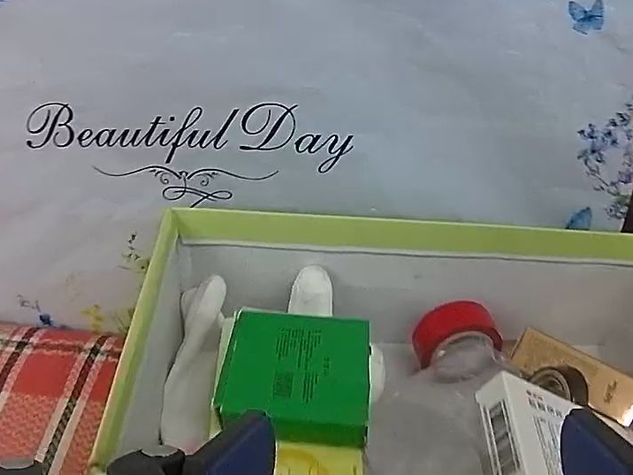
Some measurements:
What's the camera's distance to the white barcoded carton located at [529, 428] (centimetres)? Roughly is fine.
about 26 cm
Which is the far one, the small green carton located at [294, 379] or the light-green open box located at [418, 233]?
the light-green open box
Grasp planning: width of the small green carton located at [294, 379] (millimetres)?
about 65 mm
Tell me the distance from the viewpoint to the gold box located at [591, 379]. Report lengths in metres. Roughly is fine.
about 0.33 m
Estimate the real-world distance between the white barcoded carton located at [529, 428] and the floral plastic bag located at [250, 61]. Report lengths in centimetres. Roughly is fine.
about 21 cm
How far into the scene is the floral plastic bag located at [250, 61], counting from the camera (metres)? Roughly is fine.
about 0.29 m
